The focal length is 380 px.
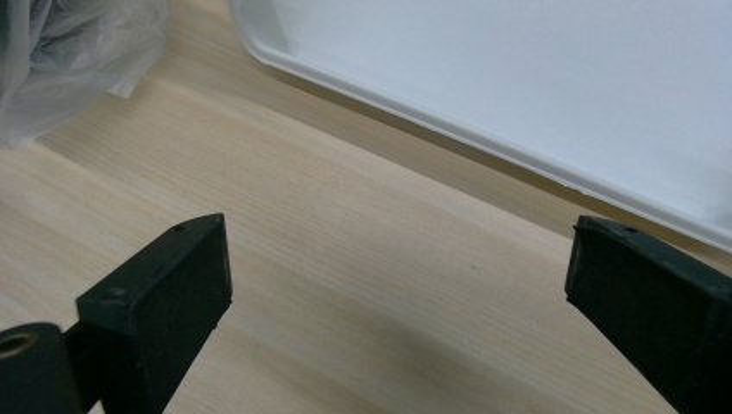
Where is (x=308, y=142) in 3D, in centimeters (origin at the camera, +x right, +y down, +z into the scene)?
(-2.7, -3.0, 17.5)

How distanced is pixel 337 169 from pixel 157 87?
0.104 metres

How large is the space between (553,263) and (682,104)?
0.368 feet

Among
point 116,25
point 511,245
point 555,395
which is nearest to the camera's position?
point 555,395

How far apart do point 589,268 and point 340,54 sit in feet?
0.520

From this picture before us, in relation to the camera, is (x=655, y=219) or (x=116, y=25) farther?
(x=116, y=25)

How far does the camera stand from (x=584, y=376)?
13.5 centimetres

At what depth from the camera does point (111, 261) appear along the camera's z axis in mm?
153

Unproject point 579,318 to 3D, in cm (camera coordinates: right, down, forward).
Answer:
(8.2, 4.3, 14.3)

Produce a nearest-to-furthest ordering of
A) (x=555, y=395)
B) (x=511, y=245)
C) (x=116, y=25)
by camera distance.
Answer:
(x=555, y=395), (x=511, y=245), (x=116, y=25)

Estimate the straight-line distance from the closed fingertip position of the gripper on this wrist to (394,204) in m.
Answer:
0.051

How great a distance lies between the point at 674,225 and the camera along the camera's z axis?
156 mm

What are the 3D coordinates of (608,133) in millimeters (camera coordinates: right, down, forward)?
(115, -35, 177)

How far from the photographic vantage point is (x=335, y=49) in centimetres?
19.8

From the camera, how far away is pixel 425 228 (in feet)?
0.519

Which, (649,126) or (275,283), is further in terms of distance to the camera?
(649,126)

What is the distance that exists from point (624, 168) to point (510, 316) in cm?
9.0

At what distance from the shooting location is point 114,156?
0.172 m

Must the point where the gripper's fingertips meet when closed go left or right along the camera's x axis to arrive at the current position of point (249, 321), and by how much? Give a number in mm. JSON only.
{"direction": "left", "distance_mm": 53}

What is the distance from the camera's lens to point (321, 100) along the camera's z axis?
18.4 centimetres

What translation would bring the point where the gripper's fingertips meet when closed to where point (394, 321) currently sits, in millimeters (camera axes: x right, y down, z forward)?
(2, 37, 31)

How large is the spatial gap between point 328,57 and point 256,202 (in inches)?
3.43

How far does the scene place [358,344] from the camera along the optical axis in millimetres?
140

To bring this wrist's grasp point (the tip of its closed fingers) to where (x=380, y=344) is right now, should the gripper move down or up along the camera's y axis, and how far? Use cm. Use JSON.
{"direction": "down", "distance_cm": 4.5}

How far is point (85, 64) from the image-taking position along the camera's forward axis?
7.64 inches

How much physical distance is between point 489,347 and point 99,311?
0.125m

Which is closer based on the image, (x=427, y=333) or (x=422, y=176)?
(x=427, y=333)
